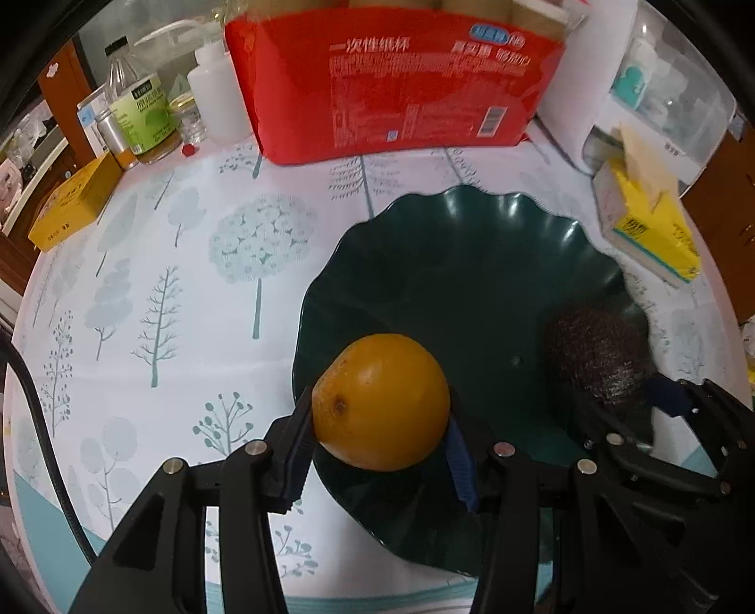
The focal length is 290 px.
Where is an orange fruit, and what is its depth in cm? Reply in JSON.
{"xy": [381, 404], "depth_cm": 8.8}
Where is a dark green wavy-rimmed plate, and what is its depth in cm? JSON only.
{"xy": [467, 271], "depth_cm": 17.8}
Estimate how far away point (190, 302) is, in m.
0.175
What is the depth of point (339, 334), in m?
0.147
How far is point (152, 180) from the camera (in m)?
0.238
